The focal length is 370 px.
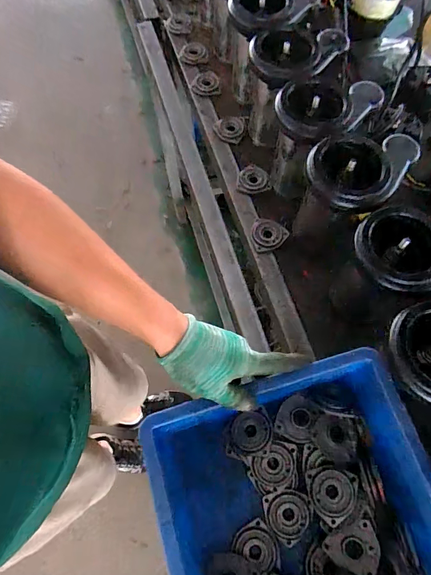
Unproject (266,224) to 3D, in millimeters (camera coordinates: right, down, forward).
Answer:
(94, -115, 674)

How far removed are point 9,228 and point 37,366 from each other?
0.415 feet

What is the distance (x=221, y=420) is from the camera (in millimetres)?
533

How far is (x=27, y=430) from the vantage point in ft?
1.019

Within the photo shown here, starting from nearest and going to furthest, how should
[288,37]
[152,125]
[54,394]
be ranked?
[54,394] → [288,37] → [152,125]

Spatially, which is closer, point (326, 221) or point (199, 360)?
point (199, 360)

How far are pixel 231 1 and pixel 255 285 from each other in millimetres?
518

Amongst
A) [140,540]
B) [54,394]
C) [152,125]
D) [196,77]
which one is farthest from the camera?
[152,125]

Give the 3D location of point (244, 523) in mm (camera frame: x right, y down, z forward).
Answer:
(39, 315, 486)

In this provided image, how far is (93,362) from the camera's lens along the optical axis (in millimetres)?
589

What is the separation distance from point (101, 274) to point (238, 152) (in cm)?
51.9

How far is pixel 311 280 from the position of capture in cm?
66.0

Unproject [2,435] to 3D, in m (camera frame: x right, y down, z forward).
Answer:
(-0.161, 0.112, 0.280)

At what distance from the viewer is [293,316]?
0.626 meters

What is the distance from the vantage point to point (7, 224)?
0.334 metres

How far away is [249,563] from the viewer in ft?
1.532

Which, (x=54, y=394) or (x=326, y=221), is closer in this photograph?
(x=54, y=394)

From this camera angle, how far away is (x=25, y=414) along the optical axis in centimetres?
30.6

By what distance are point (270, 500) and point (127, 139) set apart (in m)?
1.847

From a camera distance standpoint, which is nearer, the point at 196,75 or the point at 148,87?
the point at 196,75

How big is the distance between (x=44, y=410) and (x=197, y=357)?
0.483ft

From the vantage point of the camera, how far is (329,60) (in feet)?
1.968

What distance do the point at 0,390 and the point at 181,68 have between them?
829 millimetres
